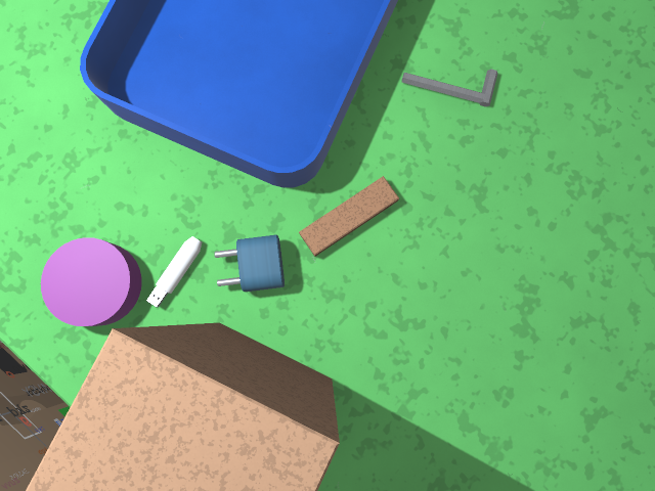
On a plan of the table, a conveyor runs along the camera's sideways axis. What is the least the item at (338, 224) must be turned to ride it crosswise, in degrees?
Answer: About 54°.
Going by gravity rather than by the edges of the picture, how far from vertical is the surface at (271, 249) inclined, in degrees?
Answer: About 88°.
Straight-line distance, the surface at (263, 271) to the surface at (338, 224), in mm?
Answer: About 60 mm.
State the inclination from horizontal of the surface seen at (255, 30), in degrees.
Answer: About 0°.
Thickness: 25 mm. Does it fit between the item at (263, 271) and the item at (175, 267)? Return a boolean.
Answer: False
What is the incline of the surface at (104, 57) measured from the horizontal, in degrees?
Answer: About 90°.
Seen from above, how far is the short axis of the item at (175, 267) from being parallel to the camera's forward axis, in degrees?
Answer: About 57°.
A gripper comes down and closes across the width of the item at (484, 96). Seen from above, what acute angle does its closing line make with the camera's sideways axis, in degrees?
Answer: About 77°.
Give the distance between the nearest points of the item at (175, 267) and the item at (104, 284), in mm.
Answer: About 8 mm.
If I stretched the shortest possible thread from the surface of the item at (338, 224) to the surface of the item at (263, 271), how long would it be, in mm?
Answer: About 14 mm.
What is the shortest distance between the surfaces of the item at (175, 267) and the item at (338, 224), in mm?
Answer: About 66 mm.
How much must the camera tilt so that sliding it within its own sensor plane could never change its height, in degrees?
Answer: About 8°.
